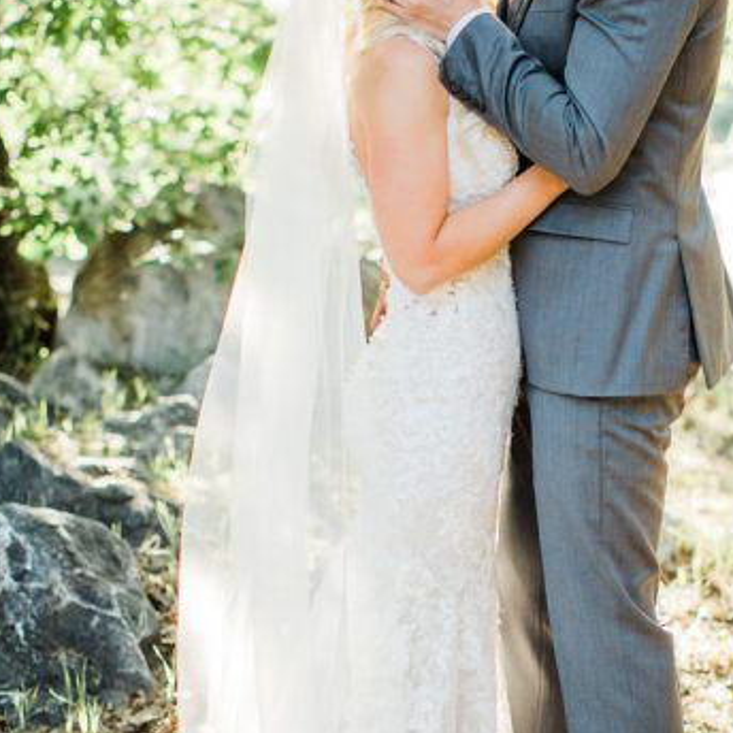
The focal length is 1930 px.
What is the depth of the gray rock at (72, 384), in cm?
731.2
